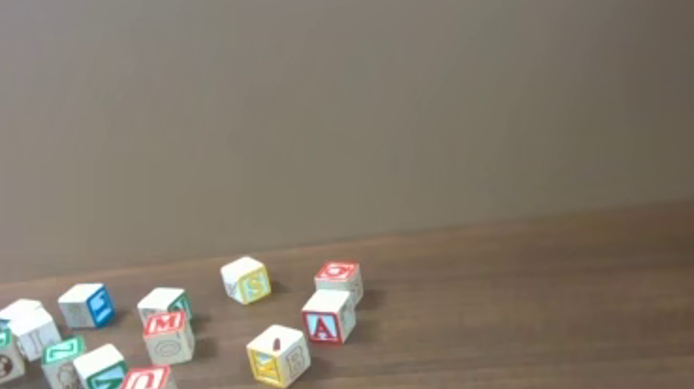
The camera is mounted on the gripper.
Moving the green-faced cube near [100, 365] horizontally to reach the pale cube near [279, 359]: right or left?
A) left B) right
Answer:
B
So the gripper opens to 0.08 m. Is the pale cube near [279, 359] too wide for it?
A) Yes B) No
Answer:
B
